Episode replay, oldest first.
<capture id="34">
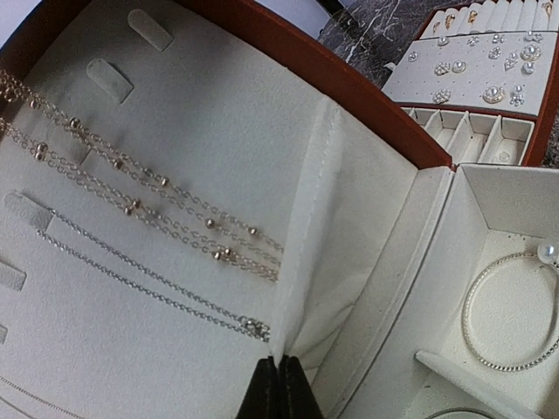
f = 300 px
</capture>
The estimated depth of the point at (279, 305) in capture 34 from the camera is 10.7 centimetres.
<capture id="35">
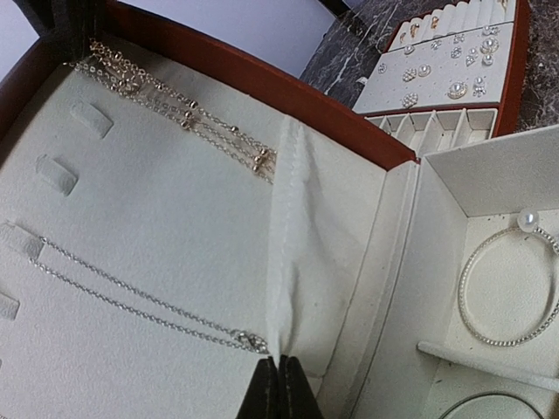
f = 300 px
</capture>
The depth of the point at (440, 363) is 11.8 centimetres.
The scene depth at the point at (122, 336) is 8.8 centimetres.
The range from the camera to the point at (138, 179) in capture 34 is 9.3 centimetres.
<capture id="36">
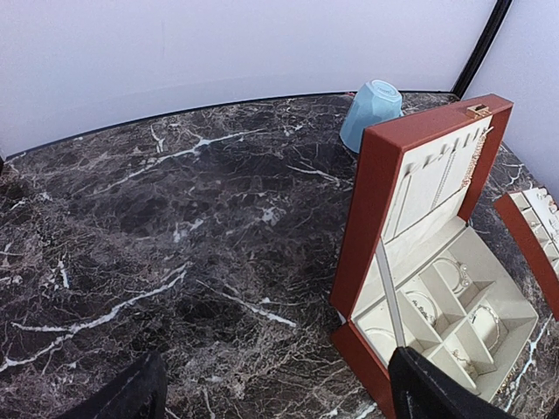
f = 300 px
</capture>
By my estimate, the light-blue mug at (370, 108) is 41.5 centimetres from the camera.
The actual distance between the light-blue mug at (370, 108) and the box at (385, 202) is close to 30.2 centimetres.
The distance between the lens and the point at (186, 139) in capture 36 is 44.1 centimetres.
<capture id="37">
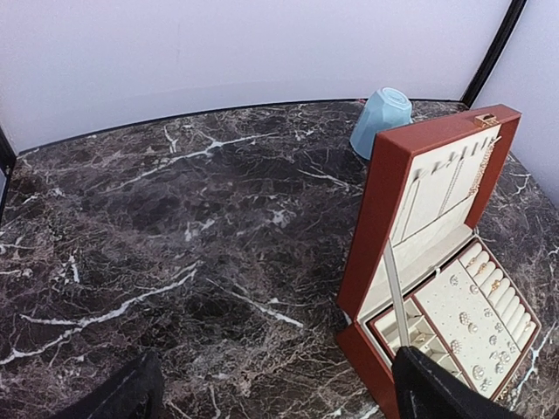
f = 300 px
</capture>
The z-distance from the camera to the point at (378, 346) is 23.8 centimetres.
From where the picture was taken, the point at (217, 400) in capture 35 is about 9.3 centimetres away.
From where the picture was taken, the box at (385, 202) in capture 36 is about 16.6 centimetres away.
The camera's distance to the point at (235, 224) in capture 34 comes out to 10.4 centimetres.
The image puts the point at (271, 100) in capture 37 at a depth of 56.3 centimetres.
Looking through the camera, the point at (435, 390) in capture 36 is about 6.3 centimetres away.
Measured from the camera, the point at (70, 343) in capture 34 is 8.3 centimetres away.
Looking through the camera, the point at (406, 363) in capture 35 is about 10.2 centimetres away.
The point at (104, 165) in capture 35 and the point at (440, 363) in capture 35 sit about 17.2 centimetres from each other.
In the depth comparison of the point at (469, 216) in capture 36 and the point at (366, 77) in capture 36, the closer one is the point at (469, 216) in capture 36.
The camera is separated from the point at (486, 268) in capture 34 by 12.5 centimetres.
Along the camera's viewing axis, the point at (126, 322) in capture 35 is 9.0 centimetres out.
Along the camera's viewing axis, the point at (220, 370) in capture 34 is 10.1 centimetres out.
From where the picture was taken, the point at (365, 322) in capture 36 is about 30.4 centimetres away.
